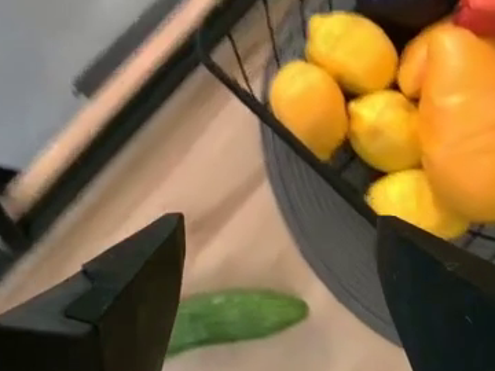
Horizontal move in the image needed to bring the yellow lemon seen at x=307, y=102 to the cucumber seen at x=231, y=315: left.
best vertical move in the frame to get away from the cucumber seen at x=231, y=315: up
The way the cucumber seen at x=231, y=315 must go, vertically in the frame, to land at the yellow lemon seen at x=307, y=102 is up.
